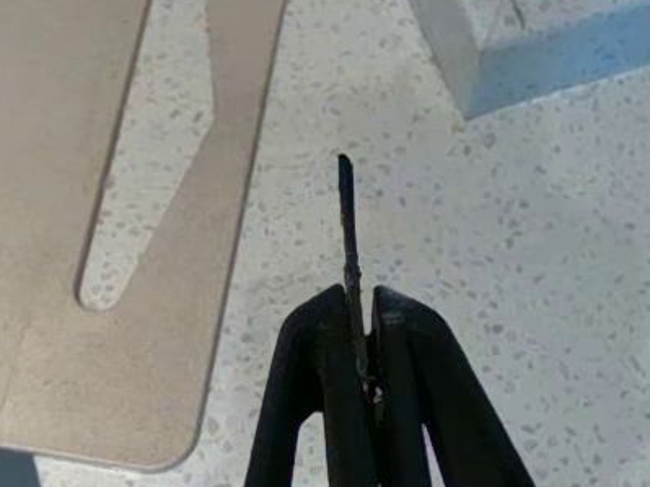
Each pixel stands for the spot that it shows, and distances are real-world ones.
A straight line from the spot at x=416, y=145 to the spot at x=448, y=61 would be 0.03m long.
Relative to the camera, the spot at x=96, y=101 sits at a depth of 0.36m.
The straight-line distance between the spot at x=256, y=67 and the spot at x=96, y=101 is 0.06m.
